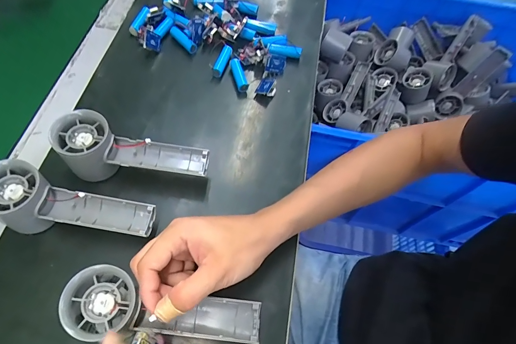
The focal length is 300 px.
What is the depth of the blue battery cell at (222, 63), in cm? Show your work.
Edge pixels: (230, 46), (214, 77)
True size ≈ 4.9 cm
Apparent size = sqrt((230 - 214)^2 + (77 - 46)^2) = 35 px
Depth = focal length * true size / apparent size = 300 * 4.9 / 35 = 42.0 cm
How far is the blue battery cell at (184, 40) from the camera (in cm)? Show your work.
Edge pixels: (171, 27), (195, 52)
True size ≈ 5.1 cm
Apparent size = sqrt((195 - 171)^2 + (52 - 27)^2) = 35 px
Depth = focal length * true size / apparent size = 300 * 5.1 / 35 = 43.7 cm
